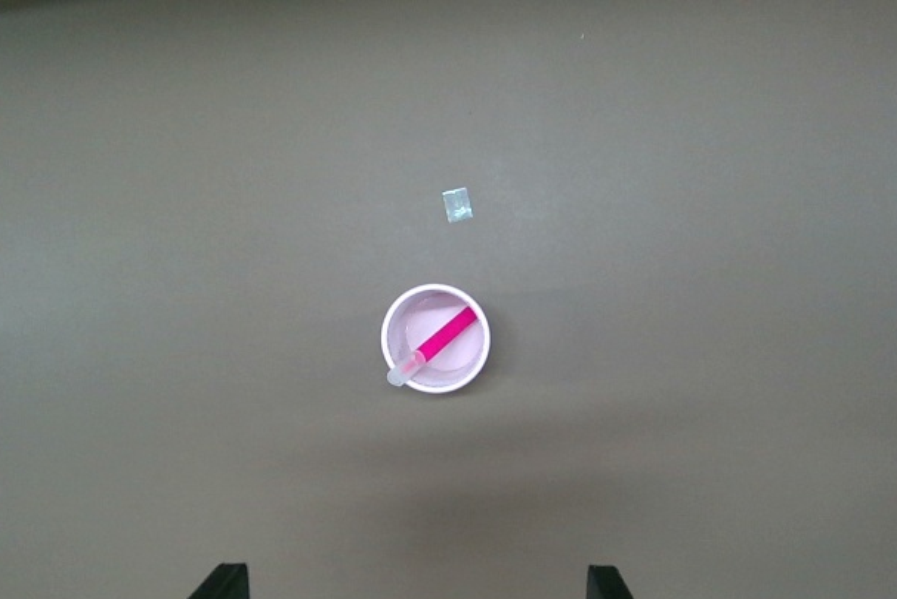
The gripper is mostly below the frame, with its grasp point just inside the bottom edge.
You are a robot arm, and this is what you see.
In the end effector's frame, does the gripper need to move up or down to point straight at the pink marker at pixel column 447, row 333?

Up.

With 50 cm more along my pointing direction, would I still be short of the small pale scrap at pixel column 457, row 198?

No.

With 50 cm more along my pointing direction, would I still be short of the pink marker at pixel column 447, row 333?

No.

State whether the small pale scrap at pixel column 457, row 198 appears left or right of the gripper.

right

